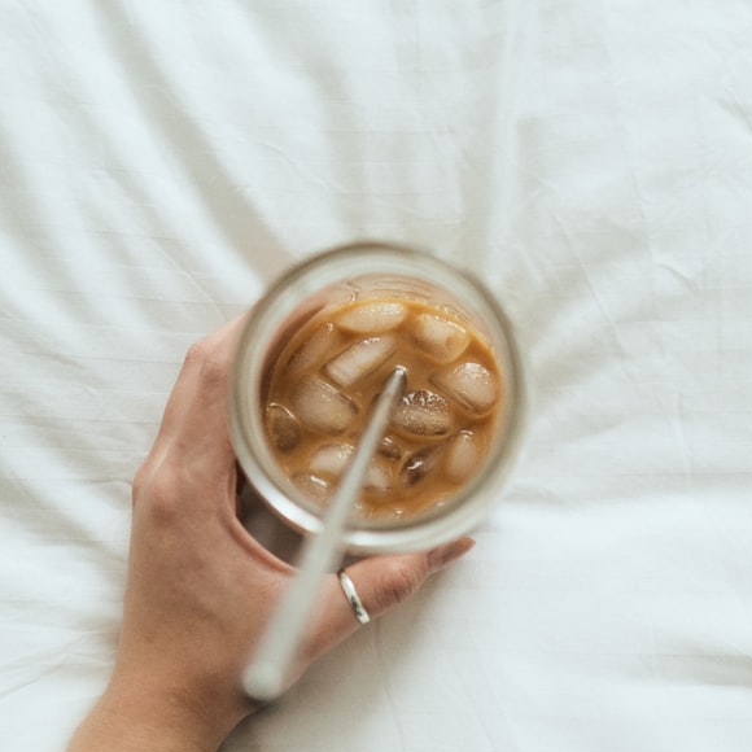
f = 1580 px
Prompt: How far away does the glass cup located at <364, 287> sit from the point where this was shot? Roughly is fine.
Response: 44 cm

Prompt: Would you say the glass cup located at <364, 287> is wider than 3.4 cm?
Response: yes

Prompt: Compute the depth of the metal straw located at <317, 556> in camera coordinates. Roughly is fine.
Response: 36 cm

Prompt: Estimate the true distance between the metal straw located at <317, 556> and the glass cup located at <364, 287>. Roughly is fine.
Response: 10 cm

